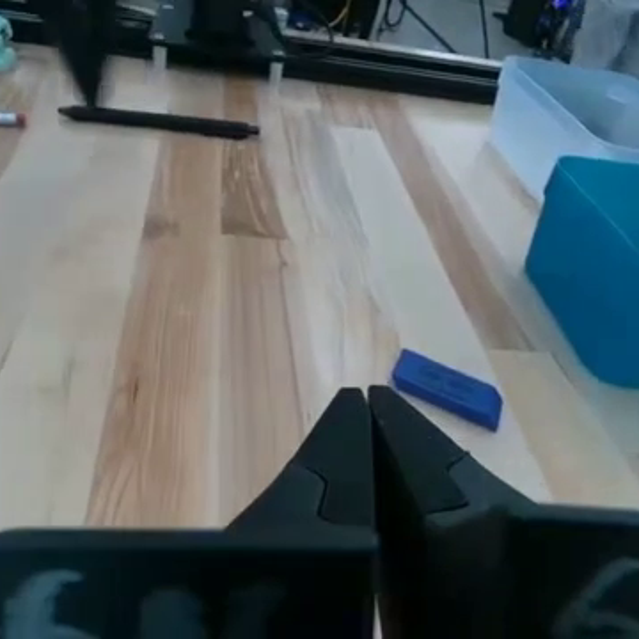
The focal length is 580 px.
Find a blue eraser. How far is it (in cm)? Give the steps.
Location: (446, 389)
Edge pixels: (394, 365), (501, 412)
Size in pixels = sqrt((501 - 394)^2 + (412 - 365)^2) = 117 px
Actual size ≈ 5.1 cm
Depth = focal length * actual size / size in pixels = 580 * 5.1 / 117 = 25.3 cm
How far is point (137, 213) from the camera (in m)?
0.338
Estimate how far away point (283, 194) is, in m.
0.383
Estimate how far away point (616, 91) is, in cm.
52.2
